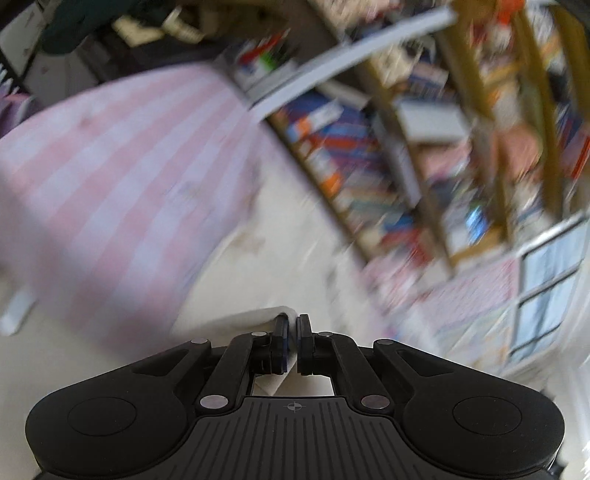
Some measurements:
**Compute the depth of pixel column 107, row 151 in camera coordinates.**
The depth of pixel column 107, row 151 is 20.8cm.

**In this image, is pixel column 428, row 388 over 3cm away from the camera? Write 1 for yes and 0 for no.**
1

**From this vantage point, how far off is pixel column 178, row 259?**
By my estimate, pixel column 178, row 259 is 24.9cm from the camera.

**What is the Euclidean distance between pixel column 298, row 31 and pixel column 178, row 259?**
Taking depth into account, pixel column 298, row 31 and pixel column 178, row 259 are 79.2cm apart.

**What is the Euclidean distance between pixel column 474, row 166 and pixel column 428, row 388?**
Between pixel column 474, row 166 and pixel column 428, row 388, the distance is 93.4cm.

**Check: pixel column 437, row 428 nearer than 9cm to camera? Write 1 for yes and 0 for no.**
1

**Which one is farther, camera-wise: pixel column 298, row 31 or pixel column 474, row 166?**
Between pixel column 298, row 31 and pixel column 474, row 166, the object deeper in the scene is pixel column 474, row 166.

